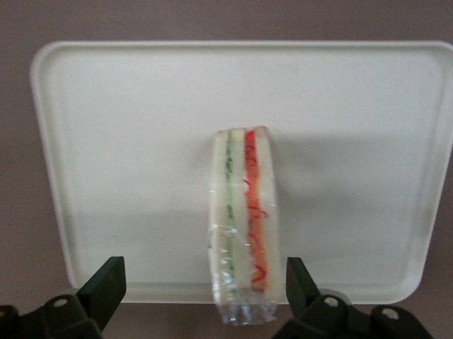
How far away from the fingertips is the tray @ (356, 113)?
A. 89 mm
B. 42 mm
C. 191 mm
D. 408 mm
C
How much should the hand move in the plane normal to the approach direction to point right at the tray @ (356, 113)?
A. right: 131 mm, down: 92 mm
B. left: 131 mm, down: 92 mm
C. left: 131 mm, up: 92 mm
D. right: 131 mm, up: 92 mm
D
